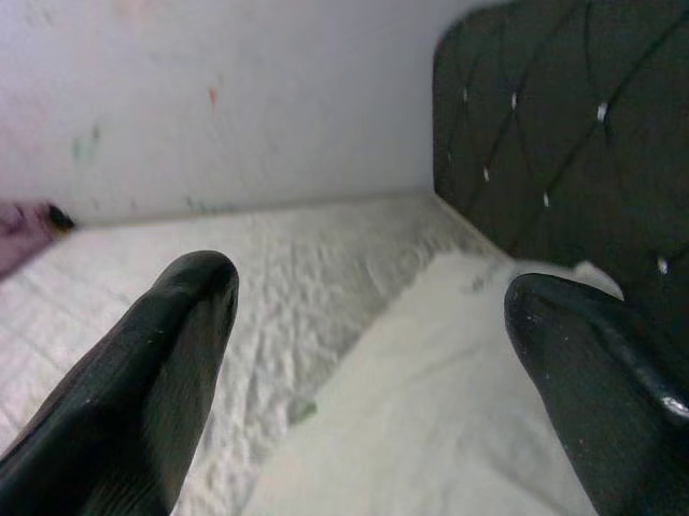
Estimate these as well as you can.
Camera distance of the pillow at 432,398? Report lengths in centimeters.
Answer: 40.8 cm
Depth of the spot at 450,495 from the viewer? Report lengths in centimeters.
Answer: 33.0 cm
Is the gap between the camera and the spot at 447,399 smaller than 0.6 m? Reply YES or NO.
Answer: YES
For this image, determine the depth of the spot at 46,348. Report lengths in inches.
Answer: 31.7 in
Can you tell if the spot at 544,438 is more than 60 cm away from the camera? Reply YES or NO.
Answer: NO
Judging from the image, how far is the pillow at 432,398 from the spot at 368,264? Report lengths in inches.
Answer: 24.7 in
